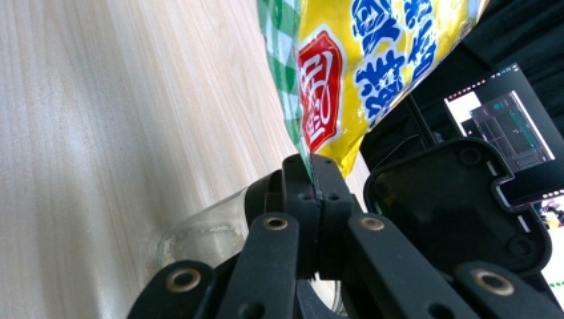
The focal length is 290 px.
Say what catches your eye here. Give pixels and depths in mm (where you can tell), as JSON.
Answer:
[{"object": "snack bag", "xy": [371, 60], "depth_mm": 127}, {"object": "clear glass jar", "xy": [200, 235]}]

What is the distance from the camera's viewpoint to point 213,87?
261mm

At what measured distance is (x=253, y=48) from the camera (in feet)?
1.209

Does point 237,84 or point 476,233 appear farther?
point 237,84

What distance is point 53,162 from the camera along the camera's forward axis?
0.131m

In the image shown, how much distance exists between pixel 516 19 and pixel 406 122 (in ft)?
3.775

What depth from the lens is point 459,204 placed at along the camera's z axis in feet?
0.499

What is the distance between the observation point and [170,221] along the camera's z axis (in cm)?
16.8

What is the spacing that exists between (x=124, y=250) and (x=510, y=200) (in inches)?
76.90

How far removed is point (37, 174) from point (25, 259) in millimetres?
36

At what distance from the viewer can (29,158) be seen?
124 millimetres

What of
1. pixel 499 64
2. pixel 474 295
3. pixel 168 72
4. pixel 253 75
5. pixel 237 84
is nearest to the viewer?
pixel 474 295

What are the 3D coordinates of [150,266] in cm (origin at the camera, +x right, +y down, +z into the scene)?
(-6.7, 5.5, 14.7)

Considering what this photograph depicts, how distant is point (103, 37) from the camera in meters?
0.184

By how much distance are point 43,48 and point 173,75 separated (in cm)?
8.5

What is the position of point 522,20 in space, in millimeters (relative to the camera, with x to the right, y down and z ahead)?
(1691, -977, 2022)

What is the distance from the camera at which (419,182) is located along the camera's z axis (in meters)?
0.163

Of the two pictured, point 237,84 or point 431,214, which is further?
point 237,84
